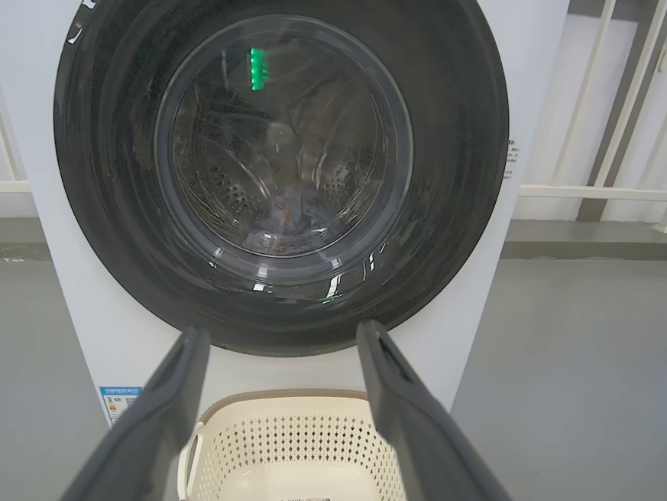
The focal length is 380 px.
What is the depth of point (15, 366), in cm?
76.9
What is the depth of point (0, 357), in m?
0.790
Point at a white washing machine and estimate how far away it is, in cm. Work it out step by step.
Location: (262, 138)
Edge pixels: (38, 209), (511, 209)
Size in pixels = 511 − 38 = 473 px
True size ≈ 55.7 cm
Distance from the camera = focal length × true size ÷ size in pixels = 380 × 55.7 ÷ 473 = 44.7 cm
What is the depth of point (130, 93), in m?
0.363
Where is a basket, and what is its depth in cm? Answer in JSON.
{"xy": [289, 484], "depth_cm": 55.8}
